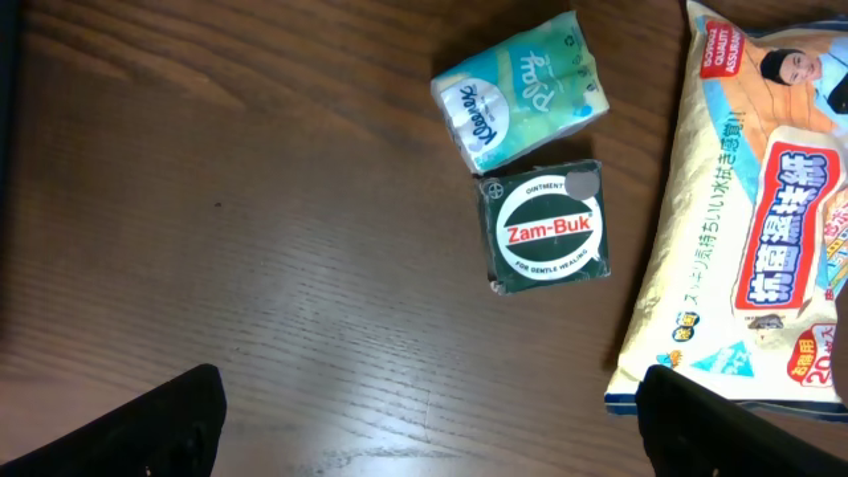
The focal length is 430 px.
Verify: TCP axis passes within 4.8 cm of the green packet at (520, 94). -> no
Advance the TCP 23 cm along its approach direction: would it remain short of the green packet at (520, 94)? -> no
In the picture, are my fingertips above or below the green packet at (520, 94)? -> below
